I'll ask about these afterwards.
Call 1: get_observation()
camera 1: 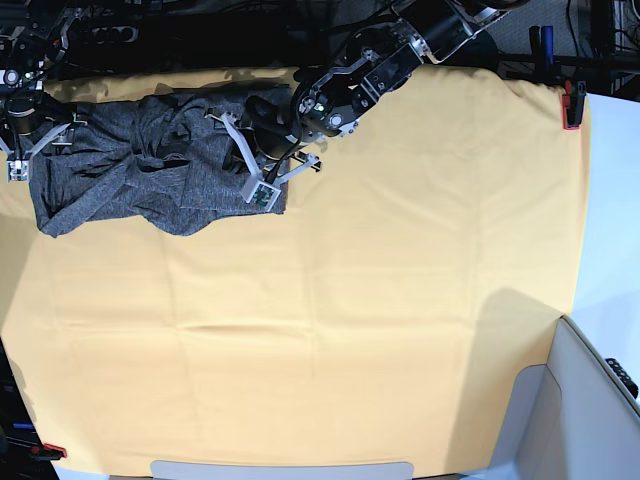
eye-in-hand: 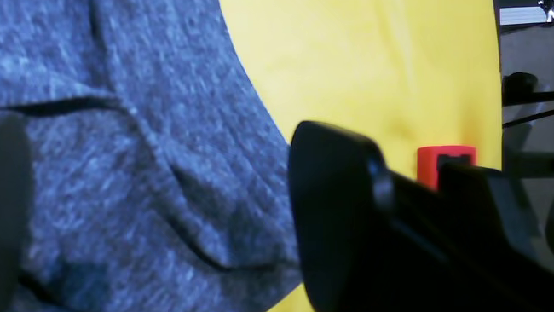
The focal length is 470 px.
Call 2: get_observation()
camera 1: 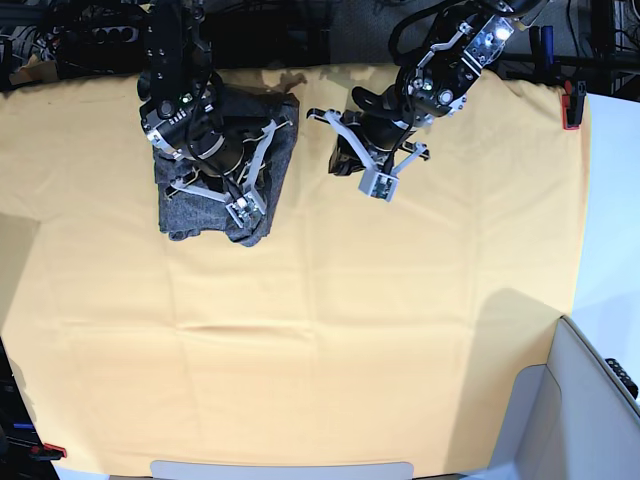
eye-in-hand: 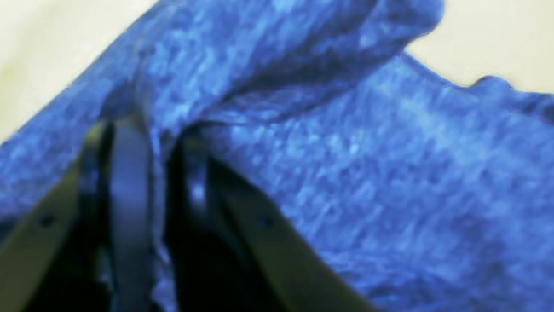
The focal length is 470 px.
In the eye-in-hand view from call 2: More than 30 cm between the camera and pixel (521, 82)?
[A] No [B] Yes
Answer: [A] No
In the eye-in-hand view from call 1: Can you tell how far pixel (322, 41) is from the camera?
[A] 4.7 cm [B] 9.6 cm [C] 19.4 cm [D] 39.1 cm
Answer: [C] 19.4 cm
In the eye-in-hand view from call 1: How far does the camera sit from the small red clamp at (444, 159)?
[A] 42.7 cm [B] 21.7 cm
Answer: [B] 21.7 cm
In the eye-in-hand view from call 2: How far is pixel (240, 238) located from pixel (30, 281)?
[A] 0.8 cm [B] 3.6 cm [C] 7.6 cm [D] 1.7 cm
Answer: [B] 3.6 cm
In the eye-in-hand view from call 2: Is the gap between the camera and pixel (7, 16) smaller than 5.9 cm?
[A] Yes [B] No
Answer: [B] No
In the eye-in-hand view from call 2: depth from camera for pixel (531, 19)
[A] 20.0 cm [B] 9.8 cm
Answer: [A] 20.0 cm
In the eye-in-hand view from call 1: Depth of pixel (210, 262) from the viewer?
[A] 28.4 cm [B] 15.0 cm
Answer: [B] 15.0 cm
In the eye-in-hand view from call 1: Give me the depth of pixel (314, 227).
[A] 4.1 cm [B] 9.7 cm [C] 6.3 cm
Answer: [B] 9.7 cm
